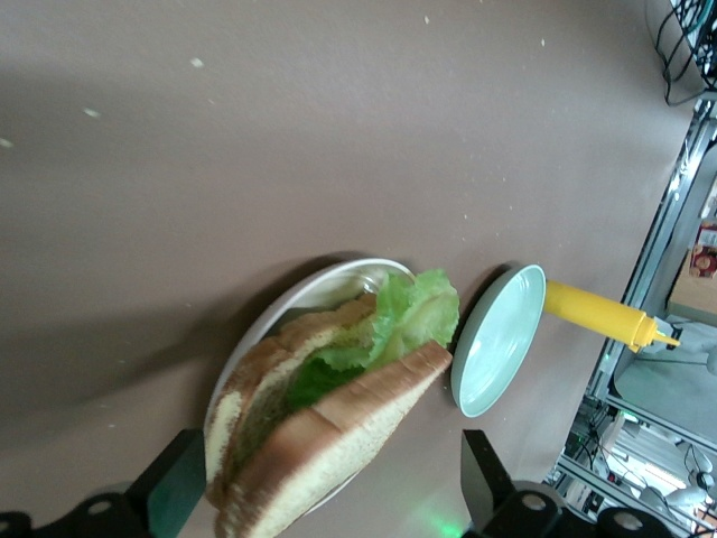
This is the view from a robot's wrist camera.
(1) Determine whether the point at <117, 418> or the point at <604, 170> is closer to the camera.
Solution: The point at <117, 418> is the nearer one.
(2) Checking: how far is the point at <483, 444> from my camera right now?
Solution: Roughly 13.5 cm from the viewpoint.
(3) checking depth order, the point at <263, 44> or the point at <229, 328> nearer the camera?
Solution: Pretty sure it's the point at <263, 44>.
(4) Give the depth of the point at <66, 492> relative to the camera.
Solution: Estimated at 20.7 cm.
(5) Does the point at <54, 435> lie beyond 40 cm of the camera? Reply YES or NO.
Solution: NO.
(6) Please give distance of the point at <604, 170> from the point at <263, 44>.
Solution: About 67.1 cm apart.
